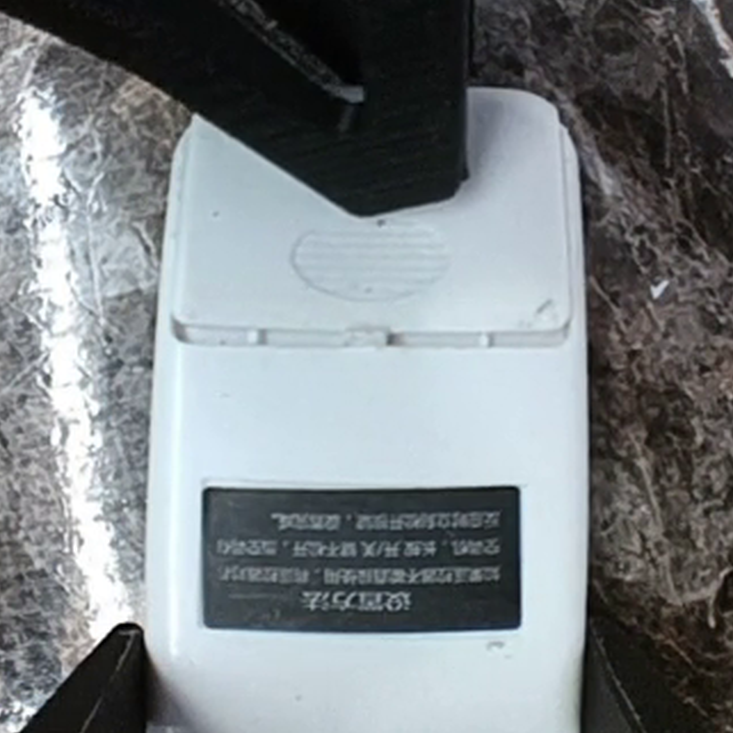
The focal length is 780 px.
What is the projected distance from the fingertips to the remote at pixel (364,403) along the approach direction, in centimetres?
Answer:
1.2
